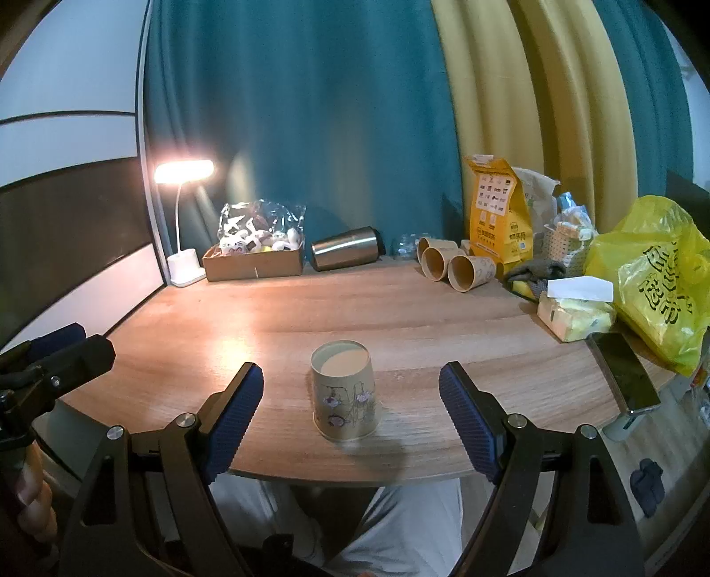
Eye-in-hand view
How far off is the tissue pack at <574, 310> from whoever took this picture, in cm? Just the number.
30.2

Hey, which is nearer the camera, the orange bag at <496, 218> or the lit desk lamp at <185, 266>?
orange bag

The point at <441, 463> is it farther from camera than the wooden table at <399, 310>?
No

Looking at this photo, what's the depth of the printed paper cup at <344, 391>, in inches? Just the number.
8.6

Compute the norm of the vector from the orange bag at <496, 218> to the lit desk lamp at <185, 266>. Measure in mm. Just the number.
759

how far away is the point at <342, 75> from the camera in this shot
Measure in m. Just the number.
0.512

